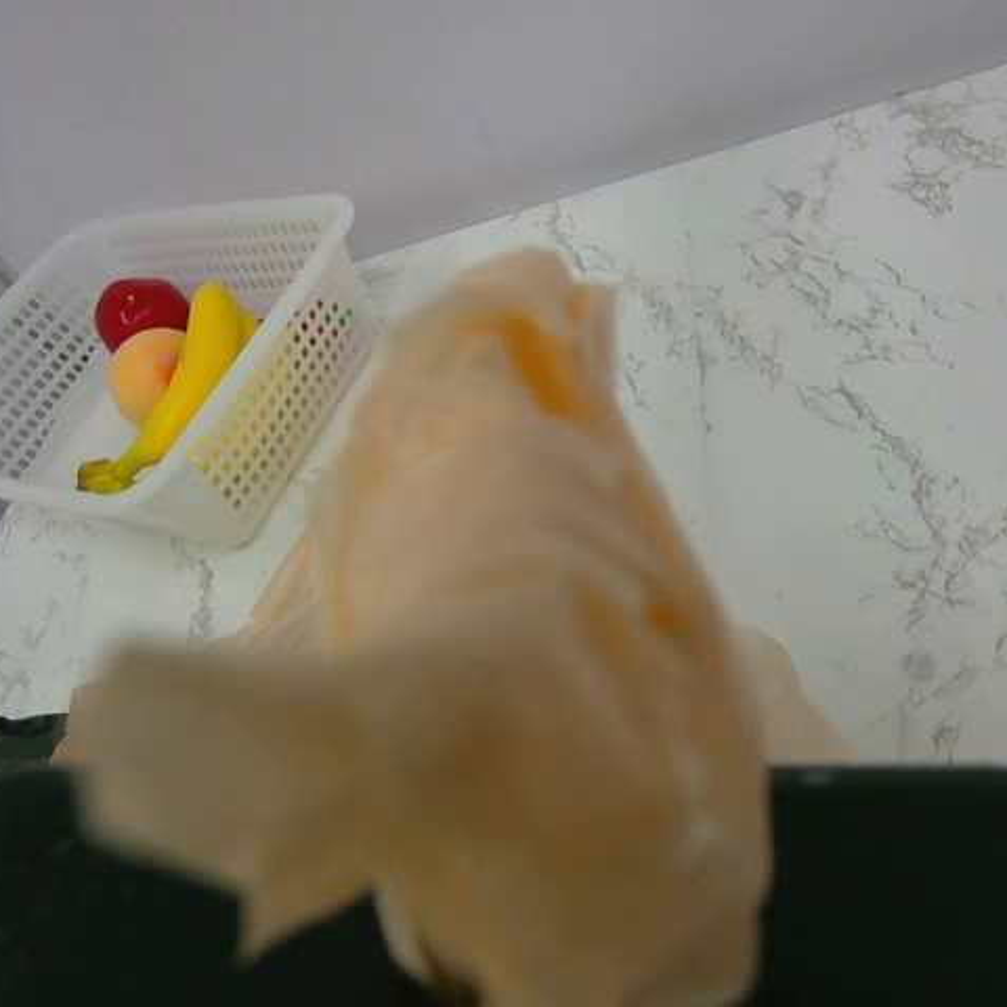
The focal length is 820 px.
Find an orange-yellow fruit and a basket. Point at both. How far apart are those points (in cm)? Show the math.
Orange-yellow fruit: at (143, 366), depth ~ 56.2 cm
Basket: at (3, 420), depth ~ 66.5 cm
Difference across the image ~ 17.0 cm
Depth difference = 66.5 - 56.2 = 10.3 cm
Total distance = sqrt(difference across the image**2 + depth difference**2) = sqrt(17.0**2 + 10.3**2) = 19.9 cm
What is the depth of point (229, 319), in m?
0.57
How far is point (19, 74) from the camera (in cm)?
60.6
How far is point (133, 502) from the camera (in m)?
0.44
